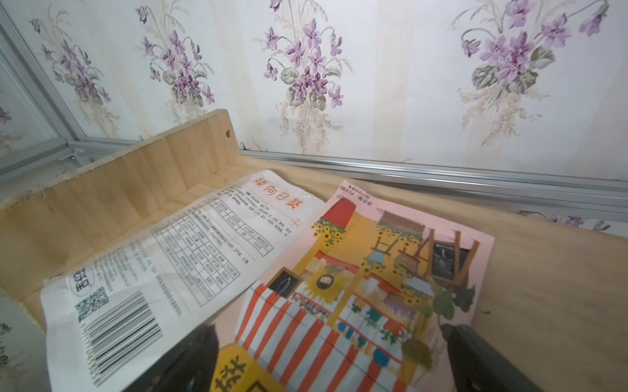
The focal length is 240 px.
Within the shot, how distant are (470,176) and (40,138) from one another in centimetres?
79.2

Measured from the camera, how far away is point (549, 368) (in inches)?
3.93

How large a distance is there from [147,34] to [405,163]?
1.391 feet

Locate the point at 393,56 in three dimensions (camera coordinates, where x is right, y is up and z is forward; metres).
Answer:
(0.095, 0.155, 0.286)

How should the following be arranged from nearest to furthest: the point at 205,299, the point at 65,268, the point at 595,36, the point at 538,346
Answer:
the point at 538,346 → the point at 205,299 → the point at 65,268 → the point at 595,36

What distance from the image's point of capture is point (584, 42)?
0.23 m

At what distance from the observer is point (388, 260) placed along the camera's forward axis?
155 mm

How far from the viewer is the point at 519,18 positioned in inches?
9.19

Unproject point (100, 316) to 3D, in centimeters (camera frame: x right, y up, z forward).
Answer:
(-12.0, -6.3, 14.2)

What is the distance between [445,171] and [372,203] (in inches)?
7.49

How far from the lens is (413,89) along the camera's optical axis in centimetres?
29.8

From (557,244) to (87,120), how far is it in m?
0.75

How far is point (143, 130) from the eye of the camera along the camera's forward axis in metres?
0.50

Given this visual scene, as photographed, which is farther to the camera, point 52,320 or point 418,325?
point 52,320

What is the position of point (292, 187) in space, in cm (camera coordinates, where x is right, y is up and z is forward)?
(-1.9, 0.7, 22.3)

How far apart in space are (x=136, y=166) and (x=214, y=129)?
82 millimetres

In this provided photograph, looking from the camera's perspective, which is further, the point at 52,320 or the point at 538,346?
the point at 52,320

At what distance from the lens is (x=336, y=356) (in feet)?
0.38

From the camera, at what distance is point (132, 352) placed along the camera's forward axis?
0.414 feet

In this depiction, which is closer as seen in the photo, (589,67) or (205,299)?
(205,299)

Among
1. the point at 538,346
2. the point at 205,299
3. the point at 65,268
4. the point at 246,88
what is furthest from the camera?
the point at 246,88

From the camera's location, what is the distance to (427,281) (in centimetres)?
14.0

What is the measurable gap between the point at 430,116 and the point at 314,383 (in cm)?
30.5
